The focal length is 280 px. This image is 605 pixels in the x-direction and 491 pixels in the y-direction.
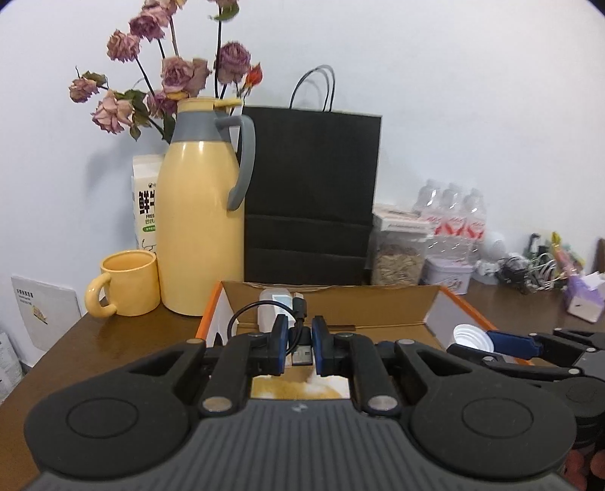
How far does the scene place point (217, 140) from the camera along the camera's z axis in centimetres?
35.1

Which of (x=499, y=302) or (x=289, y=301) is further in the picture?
(x=499, y=302)

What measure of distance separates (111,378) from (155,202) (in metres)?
0.356

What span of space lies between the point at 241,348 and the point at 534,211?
89.6 centimetres

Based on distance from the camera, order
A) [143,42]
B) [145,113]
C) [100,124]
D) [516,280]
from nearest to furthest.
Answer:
[100,124]
[145,113]
[143,42]
[516,280]

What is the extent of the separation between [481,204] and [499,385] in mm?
660

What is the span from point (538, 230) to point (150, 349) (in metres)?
0.989

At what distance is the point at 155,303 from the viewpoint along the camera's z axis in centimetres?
39.3

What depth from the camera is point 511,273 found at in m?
0.590

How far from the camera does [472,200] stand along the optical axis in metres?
0.579

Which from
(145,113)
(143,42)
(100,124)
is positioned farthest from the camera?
(143,42)

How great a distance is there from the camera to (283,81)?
0.523 meters

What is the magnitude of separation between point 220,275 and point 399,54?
60.1cm

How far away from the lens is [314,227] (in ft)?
1.672

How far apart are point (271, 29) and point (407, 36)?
0.316 metres

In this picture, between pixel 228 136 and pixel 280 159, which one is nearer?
pixel 228 136

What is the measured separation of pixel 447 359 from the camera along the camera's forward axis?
0.078 m

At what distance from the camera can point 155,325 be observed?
358mm

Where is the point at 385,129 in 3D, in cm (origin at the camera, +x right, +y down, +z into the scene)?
(18.5, -27.0, 55.9)

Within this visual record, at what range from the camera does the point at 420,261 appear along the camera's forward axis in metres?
0.514

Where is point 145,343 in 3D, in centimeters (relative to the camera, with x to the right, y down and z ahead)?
(-20.3, 11.9, 31.6)

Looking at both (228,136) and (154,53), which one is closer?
(228,136)

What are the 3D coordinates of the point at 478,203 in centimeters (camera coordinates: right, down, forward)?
(42.6, -11.9, 57.4)
